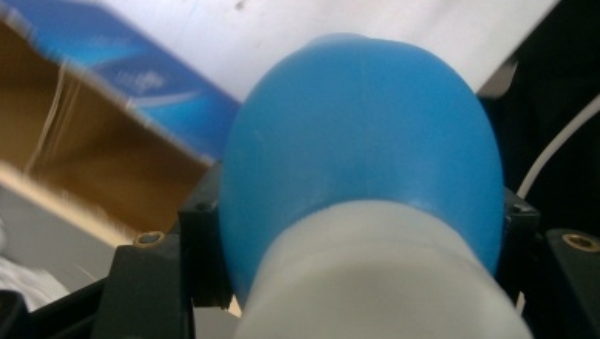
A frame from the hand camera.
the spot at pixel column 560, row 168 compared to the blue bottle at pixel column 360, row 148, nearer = The blue bottle at pixel column 360, row 148
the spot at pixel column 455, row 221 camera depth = 7.6 cm
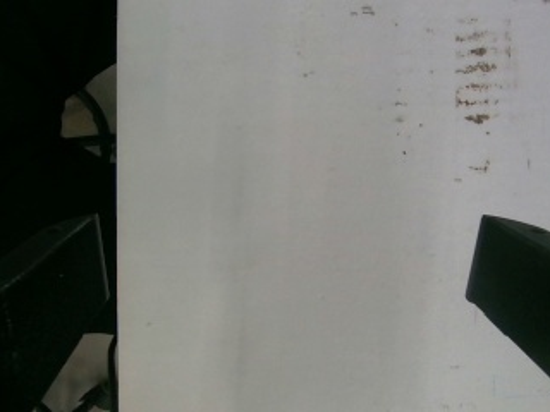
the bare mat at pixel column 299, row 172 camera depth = 24.3 cm
